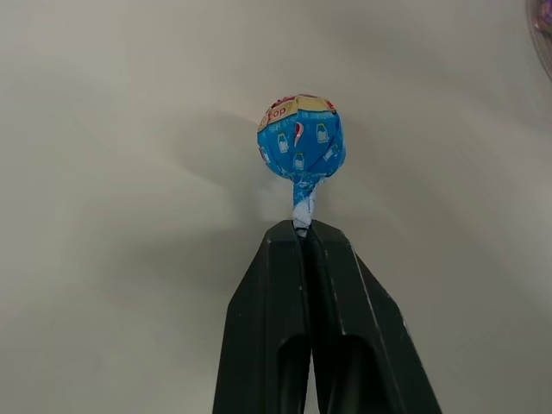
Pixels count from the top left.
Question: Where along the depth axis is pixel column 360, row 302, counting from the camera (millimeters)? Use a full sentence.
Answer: Pixel column 360, row 302 appears at a camera distance of 63 mm.

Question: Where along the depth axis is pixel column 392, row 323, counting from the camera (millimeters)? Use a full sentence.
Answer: Pixel column 392, row 323 appears at a camera distance of 61 mm.

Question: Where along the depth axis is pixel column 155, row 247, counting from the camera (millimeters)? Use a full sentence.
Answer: Pixel column 155, row 247 appears at a camera distance of 96 mm.

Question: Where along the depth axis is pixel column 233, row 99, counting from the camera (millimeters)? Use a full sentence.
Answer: Pixel column 233, row 99 appears at a camera distance of 112 mm.

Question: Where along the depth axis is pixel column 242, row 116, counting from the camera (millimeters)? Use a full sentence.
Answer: Pixel column 242, row 116 appears at a camera distance of 111 mm.

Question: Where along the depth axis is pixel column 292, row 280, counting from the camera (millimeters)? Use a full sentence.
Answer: Pixel column 292, row 280 appears at a camera distance of 65 mm.

